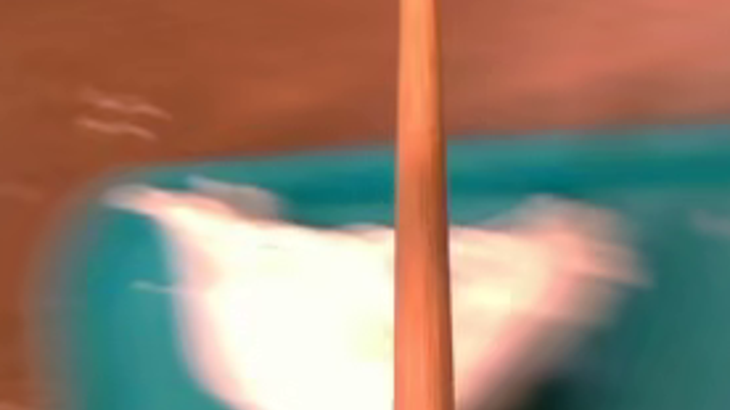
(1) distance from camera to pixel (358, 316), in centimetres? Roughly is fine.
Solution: 23
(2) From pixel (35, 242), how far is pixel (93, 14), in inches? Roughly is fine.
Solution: 3
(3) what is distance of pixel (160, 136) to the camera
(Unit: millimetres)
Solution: 285
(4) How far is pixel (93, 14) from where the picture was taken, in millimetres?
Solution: 294
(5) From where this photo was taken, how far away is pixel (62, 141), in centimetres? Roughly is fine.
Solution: 30
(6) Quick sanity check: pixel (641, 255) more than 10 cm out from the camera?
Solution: yep
